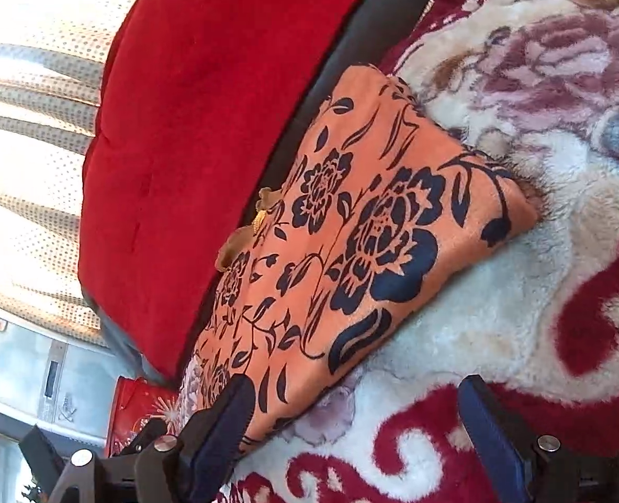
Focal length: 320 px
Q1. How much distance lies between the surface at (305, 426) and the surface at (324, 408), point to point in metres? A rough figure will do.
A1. 0.03

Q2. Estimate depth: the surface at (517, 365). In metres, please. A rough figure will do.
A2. 0.10

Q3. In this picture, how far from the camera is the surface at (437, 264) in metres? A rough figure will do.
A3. 0.11

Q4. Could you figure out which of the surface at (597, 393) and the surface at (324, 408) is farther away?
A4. surface at (324, 408)

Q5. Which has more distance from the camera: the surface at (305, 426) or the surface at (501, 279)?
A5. surface at (305, 426)

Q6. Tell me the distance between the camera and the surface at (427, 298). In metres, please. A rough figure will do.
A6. 0.12

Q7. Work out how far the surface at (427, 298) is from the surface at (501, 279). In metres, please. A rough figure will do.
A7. 0.04

